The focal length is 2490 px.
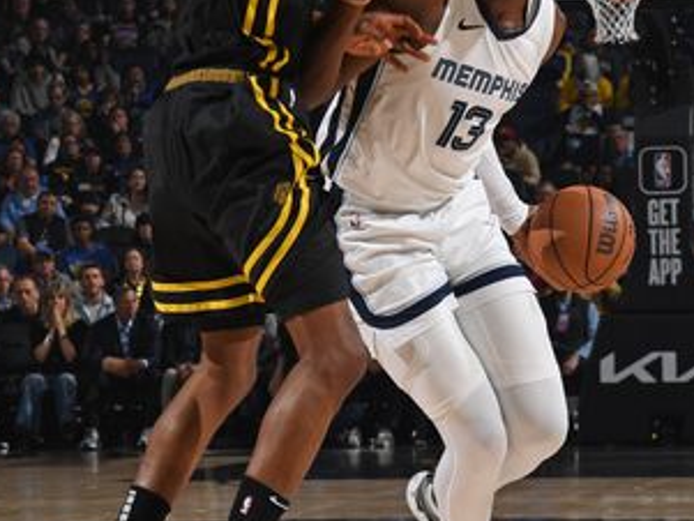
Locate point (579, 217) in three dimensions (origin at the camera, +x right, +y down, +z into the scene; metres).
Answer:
(0.62, -0.11, 6.67)

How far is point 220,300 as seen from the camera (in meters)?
5.40

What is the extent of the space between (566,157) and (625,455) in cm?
384

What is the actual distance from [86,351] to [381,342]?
10144mm

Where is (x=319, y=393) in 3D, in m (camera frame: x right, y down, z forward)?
(-0.06, 0.28, 5.32)

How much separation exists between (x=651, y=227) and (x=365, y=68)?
8925 mm

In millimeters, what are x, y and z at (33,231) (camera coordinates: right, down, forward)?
(-2175, -201, 17376)

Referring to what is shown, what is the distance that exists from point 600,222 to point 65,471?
730cm

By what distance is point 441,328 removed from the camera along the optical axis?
569 centimetres

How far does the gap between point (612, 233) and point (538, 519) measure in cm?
308

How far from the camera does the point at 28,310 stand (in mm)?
15750

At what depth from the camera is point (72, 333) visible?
1569cm

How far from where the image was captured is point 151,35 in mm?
19995

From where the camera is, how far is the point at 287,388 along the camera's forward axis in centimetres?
536

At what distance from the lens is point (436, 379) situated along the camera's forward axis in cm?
566

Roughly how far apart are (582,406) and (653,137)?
1.68 meters

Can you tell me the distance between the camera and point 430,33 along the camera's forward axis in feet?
18.9

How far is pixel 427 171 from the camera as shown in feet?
19.2
